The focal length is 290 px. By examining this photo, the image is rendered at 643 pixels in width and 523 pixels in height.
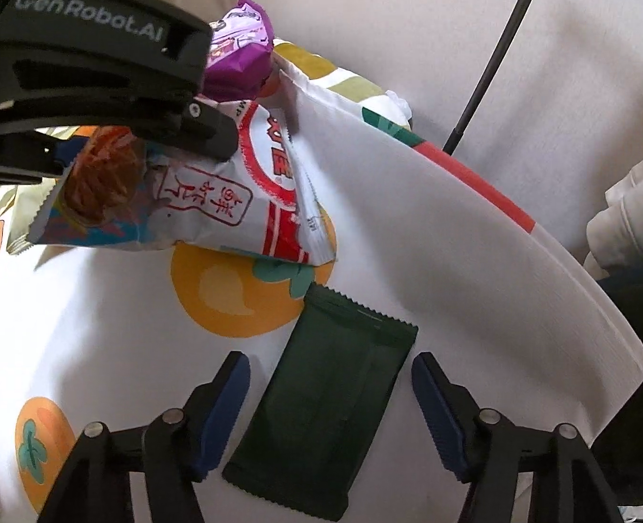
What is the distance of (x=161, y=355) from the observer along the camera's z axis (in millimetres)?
142

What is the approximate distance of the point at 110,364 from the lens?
13.6 cm

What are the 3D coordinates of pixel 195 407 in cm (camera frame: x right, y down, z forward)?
(-4.0, 4.5, 7.8)

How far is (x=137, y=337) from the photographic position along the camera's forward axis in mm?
145

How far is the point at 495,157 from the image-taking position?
1.786ft

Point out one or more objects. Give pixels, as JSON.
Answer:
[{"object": "dark green packet", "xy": [328, 416]}, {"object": "fruit-print cloth", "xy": [90, 320]}]

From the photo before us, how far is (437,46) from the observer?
47.4cm

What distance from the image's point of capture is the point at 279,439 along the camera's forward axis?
0.395ft

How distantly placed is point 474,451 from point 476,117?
66.0cm

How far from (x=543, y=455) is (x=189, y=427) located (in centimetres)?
10.5

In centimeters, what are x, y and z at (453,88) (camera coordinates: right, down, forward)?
(28.5, -38.8, 51.6)

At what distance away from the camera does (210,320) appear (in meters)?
0.152

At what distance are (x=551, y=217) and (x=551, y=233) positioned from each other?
39 mm

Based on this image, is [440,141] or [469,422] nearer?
[469,422]

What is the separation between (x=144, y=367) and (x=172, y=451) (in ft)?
0.335

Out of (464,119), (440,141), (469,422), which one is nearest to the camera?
(469,422)

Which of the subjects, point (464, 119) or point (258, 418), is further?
point (464, 119)

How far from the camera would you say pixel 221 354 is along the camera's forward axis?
143 millimetres
